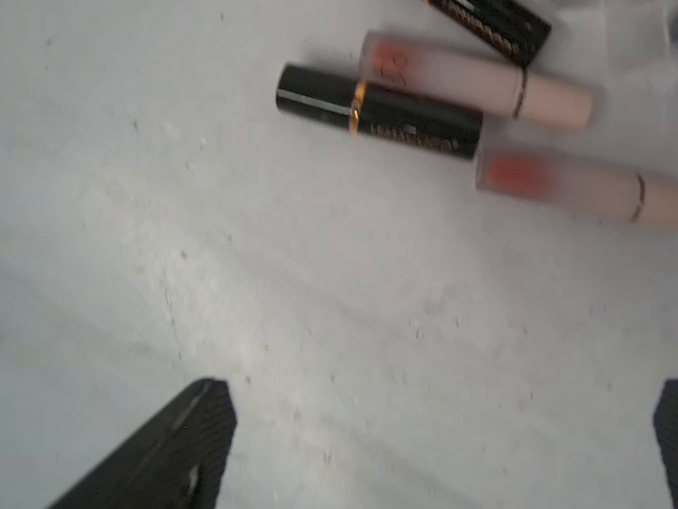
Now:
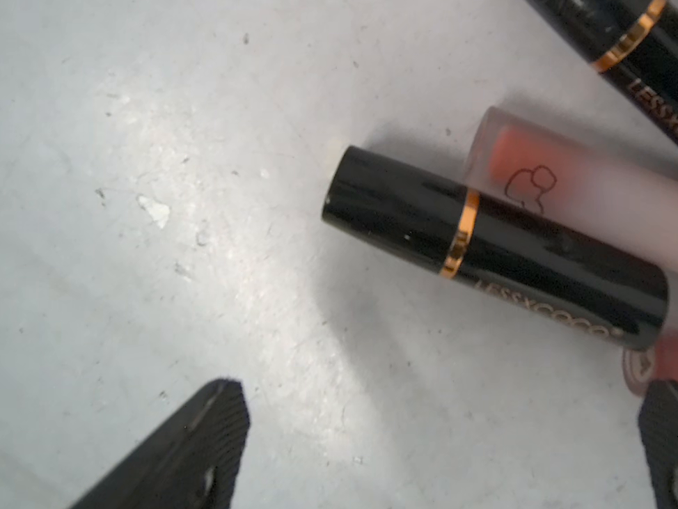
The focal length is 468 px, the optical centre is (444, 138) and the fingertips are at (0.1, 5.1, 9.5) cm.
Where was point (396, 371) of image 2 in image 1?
[336, 212]
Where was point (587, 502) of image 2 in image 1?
[472, 282]
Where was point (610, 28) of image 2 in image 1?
out of view
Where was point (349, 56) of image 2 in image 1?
[286, 18]
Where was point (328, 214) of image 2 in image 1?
[277, 104]
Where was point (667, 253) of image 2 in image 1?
[476, 97]
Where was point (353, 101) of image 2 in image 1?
[291, 44]
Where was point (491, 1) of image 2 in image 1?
out of view
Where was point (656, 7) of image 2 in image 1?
out of view
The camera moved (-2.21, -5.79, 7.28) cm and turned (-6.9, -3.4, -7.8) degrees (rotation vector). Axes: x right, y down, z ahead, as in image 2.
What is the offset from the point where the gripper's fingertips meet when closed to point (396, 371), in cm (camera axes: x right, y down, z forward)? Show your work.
Same point in image 1: (336, 212)
Lens distortion: small
With the camera's turn undone = (336, 212) rotated by (6.9, 3.4, 7.8) degrees = (361, 142)
Shift in y = 142 - 371 = -229 px
Pixels from centre = 142 - 138 = 4 px
Depth = (focal length * move down - pixels from centre * move ahead) / shift = (468 * (-5.79) - 4 * 7.28) / (-229) = (-2709.72 - 29.12) / (-229) = -2738.84 / (-229) = 12.0 cm
Right of the camera ~ -1.2 cm
Down from the camera ~ 5.6 cm
From the fingertips = (right, down, depth) - fingertips = (-1.2, 5.6, 12.0) - (0.1, 5.1, 9.5) = (-1.3, 0.5, 2.5) cm
Between the fingers? no
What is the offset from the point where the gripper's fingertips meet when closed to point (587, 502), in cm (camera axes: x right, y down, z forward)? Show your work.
Same point in image 1: (472, 282)
Lens distortion: small
With the camera's turn undone = (472, 282) rotated by (6.9, 3.4, 7.8) degrees = (483, 227)
Shift in y = 227 - 502 = -275 px
Pixels from centre = 227 - 138 = 89 px
Depth = (focal length * move down - pixels from centre * move ahead) / shift = (468 * (-5.79) - 89 * 7.28) / (-275) = (-2709.72 - 647.92) / (-275) = -3357.64 / (-275) = 12.2 cm
Right of the camera ~ 3.8 cm
Down from the camera ~ 8.9 cm
From the fingertips = (right, down, depth) - fingertips = (3.8, 8.9, 12.2) - (0.1, 5.1, 9.5) = (3.7, 3.8, 2.7) cm
Between the fingers? no
